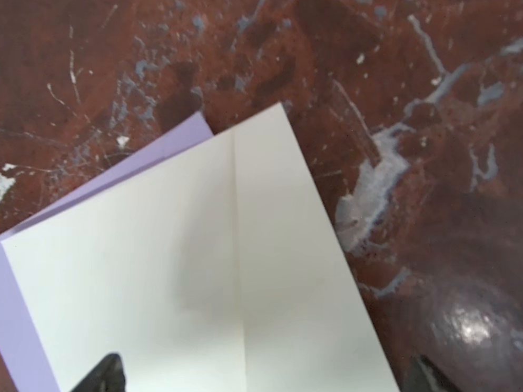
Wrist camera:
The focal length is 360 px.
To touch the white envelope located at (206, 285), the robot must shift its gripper 2cm left, 0cm up and 3cm forward.
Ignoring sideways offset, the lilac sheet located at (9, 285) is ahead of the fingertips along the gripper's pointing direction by 4cm.
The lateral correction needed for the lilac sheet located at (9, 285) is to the left.
